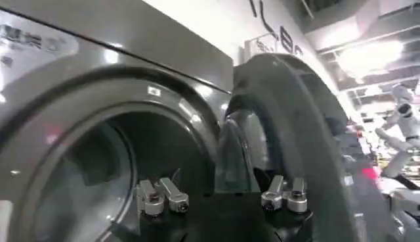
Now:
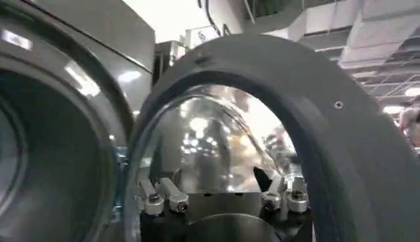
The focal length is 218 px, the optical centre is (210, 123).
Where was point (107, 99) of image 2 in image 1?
[206, 123]
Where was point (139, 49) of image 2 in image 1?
[223, 78]
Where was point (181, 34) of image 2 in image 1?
[240, 46]
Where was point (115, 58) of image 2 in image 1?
[209, 90]
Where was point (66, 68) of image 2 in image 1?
[180, 105]
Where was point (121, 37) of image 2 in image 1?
[211, 72]
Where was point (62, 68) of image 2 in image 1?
[177, 105]
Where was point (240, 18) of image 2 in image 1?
[297, 16]
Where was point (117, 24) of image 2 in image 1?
[207, 63]
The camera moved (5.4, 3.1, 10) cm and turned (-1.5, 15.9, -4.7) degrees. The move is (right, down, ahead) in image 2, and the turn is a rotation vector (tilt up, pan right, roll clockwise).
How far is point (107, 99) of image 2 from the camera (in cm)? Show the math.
Match in image 1: (206, 123)
Lens distortion: small
Without the rotation = (206, 123) rotated by (1.5, -15.9, 4.7) degrees = (144, 114)
Shift in x = 144 − 107 = 37 px
Pixels from centre = 144 − 210 = -66 px
Depth = (focal length × move right − pixels from centre × move ahead) ÷ shift = (218 × 5.4 − (-66) × 10) ÷ 37 = (1177.2 − (-660)) ÷ 37 = 1837.2 ÷ 37 = 49.7 cm
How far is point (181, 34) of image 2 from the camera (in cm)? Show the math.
Match in image 1: (240, 46)
Lens distortion: small
Without the rotation = (240, 46) rotated by (1.5, -15.9, 4.7) degrees = (186, 40)
Shift in y = 40 − 34 = 6 px, too small to triangulate
Estimated depth ≈ 239.2 cm
